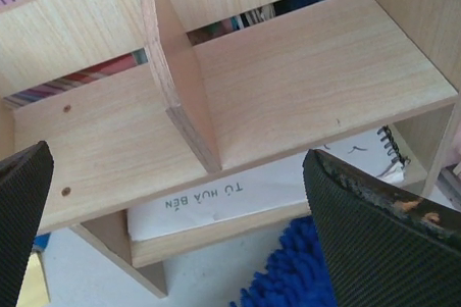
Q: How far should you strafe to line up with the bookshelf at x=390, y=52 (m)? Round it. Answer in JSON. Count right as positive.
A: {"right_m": 0.17}
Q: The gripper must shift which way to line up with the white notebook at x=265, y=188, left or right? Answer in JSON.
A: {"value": "right"}
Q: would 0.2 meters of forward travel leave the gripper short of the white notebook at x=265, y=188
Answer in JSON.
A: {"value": false}
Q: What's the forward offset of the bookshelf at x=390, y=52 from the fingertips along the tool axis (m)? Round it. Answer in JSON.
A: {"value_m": 0.17}
